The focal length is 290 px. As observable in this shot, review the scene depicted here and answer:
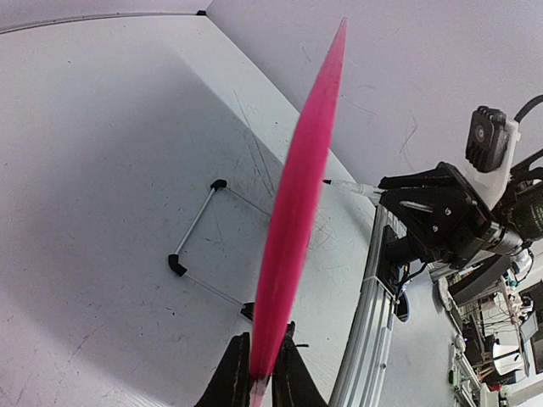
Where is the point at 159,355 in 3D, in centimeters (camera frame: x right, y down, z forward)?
(-9.9, 15.0, 23.5)

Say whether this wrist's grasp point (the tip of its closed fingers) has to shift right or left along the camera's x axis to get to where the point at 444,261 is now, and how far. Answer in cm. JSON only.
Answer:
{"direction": "right", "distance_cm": 17.2}

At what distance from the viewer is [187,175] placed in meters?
0.370

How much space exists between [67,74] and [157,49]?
0.199 meters

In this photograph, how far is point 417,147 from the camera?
0.657m

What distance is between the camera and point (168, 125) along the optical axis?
39.1 cm

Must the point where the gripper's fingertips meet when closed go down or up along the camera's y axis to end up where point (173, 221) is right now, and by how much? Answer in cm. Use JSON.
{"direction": "up", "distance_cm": 2.5}

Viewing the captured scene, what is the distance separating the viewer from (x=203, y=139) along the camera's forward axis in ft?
1.393

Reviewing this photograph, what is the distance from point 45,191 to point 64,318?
4.94 inches

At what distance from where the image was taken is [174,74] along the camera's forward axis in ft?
1.496

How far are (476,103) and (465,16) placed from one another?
21.1cm

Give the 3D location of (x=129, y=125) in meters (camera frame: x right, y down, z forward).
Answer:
(-0.176, -0.096, 0.342)

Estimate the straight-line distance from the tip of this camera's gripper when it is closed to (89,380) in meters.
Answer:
0.200

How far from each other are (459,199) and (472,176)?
1.38 inches

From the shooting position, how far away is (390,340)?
0.476 metres

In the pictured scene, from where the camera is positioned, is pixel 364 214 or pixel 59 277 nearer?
pixel 59 277

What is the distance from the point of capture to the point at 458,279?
1.038m

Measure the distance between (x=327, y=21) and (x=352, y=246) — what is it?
1.738 ft

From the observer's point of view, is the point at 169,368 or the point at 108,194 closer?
the point at 169,368

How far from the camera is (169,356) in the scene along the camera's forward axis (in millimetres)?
241

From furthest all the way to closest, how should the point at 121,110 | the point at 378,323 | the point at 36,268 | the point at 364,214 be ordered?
the point at 364,214
the point at 378,323
the point at 121,110
the point at 36,268

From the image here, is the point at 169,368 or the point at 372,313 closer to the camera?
the point at 169,368

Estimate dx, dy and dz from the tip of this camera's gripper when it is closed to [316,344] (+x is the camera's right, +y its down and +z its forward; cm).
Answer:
(7.4, 15.7, 27.8)

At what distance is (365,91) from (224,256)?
54.0cm

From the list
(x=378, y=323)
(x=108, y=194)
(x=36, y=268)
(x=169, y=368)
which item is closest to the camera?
(x=36, y=268)

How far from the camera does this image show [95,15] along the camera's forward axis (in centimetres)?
38.7

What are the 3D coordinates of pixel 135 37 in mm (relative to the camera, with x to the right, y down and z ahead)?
(-233, -291, 432)
